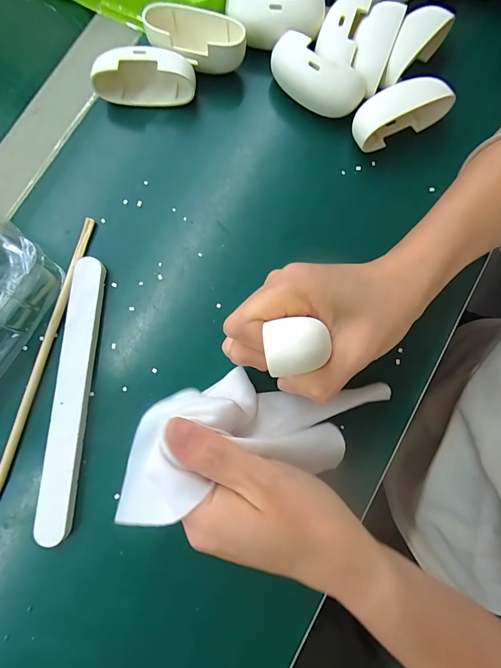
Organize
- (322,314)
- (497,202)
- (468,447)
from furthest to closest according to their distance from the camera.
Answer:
(468,447) → (497,202) → (322,314)

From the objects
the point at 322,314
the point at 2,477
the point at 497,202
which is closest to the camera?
the point at 322,314

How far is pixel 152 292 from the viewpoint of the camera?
0.23 m

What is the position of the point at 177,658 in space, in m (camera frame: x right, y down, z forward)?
(-0.044, 0.193, 0.205)

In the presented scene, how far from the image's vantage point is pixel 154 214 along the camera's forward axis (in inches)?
9.45

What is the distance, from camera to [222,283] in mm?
233

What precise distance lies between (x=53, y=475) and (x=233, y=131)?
0.848 ft

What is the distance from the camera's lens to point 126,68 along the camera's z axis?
23.0 cm

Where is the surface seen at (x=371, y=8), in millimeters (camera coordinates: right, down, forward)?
(85, -231, 244)

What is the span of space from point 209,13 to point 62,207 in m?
0.16

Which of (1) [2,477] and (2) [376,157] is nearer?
(1) [2,477]

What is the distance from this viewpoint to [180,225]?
0.783ft

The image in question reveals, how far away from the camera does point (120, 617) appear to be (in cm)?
20.4

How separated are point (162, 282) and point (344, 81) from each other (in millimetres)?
181

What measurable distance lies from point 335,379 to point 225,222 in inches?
5.49

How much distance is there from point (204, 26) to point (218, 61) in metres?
0.03

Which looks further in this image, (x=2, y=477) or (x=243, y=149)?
(x=243, y=149)

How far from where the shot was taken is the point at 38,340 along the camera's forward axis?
0.740 feet

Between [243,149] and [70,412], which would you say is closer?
[70,412]

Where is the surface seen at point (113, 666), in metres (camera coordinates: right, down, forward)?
(-0.080, 0.194, 0.202)

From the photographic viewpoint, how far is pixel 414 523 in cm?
36.0

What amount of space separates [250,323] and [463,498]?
30.0 cm

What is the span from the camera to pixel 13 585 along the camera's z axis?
20.5 cm
